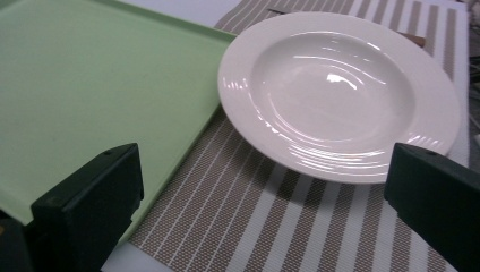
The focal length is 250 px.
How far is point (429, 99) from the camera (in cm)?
21.8
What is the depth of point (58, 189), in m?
0.06
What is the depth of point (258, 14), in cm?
34.8
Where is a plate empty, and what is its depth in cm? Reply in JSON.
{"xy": [340, 90], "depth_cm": 25.6}
